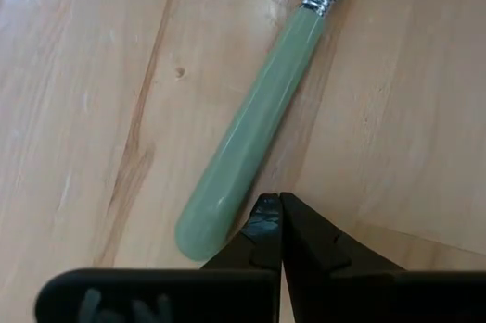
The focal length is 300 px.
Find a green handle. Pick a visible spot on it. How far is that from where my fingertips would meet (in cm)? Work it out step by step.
Where the fingertips would meet: pixel (278, 211), depth ≈ 11.0 cm
Green handle: pixel (206, 220), depth ≈ 10.1 cm
Ahead = object depth - fingertip depth = 10.1 - 11.0 = -0.9 cm
Right of the fingertips ≈ -2.5 cm
Down from the fingertips ≈ 0.2 cm
Total distance = sqrt(ahead^2 + right^2 + down^2) = sqrt((-0.9)^2 + (-2.5)^2 + 0.2^2) = 2.7 cm
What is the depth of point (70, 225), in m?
0.117
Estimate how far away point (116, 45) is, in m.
0.120
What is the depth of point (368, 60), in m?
0.099
